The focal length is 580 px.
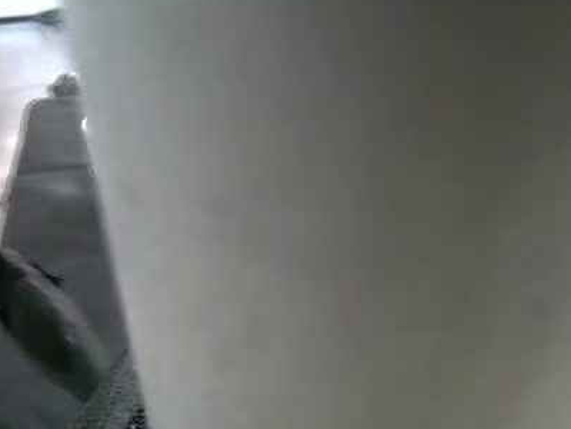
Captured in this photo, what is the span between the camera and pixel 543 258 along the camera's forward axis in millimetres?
45

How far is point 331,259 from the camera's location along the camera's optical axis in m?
0.05

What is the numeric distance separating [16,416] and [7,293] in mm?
102

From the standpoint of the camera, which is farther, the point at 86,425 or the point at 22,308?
the point at 22,308

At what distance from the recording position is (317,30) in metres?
0.04

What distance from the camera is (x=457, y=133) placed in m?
0.04

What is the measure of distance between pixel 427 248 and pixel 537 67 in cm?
1.5

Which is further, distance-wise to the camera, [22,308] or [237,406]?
[22,308]

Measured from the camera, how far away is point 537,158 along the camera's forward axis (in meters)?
0.04

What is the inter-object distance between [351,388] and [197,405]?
1.6cm

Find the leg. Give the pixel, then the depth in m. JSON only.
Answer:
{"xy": [383, 200], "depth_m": 0.044}

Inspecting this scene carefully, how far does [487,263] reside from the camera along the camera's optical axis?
0.04 meters

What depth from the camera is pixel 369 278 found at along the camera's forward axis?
46mm

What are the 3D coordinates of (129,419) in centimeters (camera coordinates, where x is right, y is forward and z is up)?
(-1.8, 6.4, -2.3)

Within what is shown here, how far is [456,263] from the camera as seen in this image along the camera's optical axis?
45 millimetres

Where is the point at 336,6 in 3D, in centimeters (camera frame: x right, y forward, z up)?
(0.3, 3.9, 1.4)
